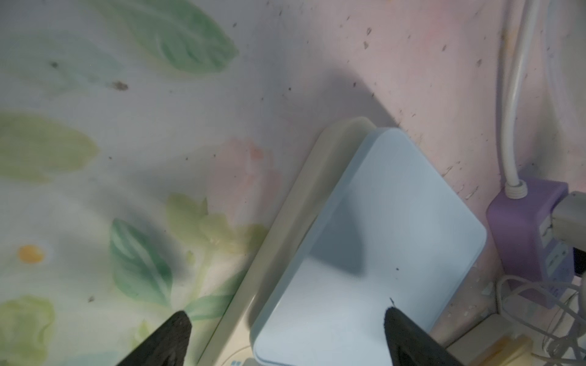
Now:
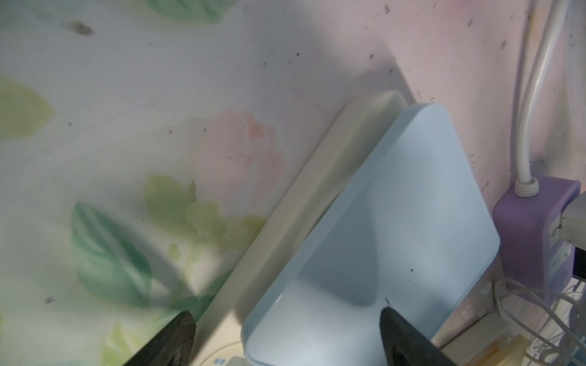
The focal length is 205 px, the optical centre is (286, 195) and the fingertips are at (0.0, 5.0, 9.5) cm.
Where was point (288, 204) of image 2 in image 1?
[286, 213]
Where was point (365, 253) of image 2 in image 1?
[352, 254]
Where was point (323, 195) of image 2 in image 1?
[314, 205]
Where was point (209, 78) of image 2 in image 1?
[216, 114]
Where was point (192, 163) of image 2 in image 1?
[204, 183]
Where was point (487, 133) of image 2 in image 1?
[471, 141]
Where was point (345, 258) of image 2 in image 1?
[334, 258]
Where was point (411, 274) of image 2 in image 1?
[398, 273]
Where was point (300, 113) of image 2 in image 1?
[293, 136]
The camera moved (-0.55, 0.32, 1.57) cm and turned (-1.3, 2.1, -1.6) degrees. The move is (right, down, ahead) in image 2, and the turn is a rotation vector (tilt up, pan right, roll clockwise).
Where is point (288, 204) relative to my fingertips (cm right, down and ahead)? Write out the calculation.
Same point in image 1: (286, 213)
Lens distortion: small
With the camera's turn undone = (286, 213) rotated by (1.3, -2.1, 1.6) degrees = (278, 208)
Shift in x = 278 - 288 = -10 px
Pixels from centre = 278 - 286 = -8 px
Depth = (focal length · move right - pixels from centre · move ahead) / shift = (205 · (-0.55) - (-8) · 1.57) / (-10) = (-112.75 - (-12.56)) / (-10) = -100.19 / (-10) = 10.0 cm
Right of the camera = (x - centre x) · depth / focal length = (288 - 286) · 10.0 / 205 = 0.1 cm
Down from the camera = (y - centre y) · depth / focal length = (204 - 195) · 10.0 / 205 = 0.4 cm
From the fingertips = (right, down, depth) - fingertips = (0.1, 0.4, 10.0) - (0.0, 5.0, 9.5) = (0.1, -4.6, 0.5) cm
Between the fingers? no
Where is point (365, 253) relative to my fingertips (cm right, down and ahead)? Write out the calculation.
Same point in image 1: (352, 254)
Lens distortion: small
With the camera's turn undone = (352, 254) rotated by (1.3, -2.1, 1.6) degrees = (342, 250)
Shift in x = 342 - 365 = -23 px
Pixels from centre = 342 - 286 = 56 px
Depth = (focal length · move right - pixels from centre · move ahead) / shift = (205 · (-0.55) - 56 · 1.57) / (-23) = (-112.75 - 87.92) / (-23) = -200.67 / (-23) = 8.7 cm
Right of the camera ≈ 3.4 cm
Down from the camera ≈ 2.3 cm
From the fingertips = (right, down, depth) - fingertips = (3.4, 2.3, 8.7) - (0.0, 5.0, 9.5) = (3.4, -2.7, -0.8) cm
Between the fingers? no
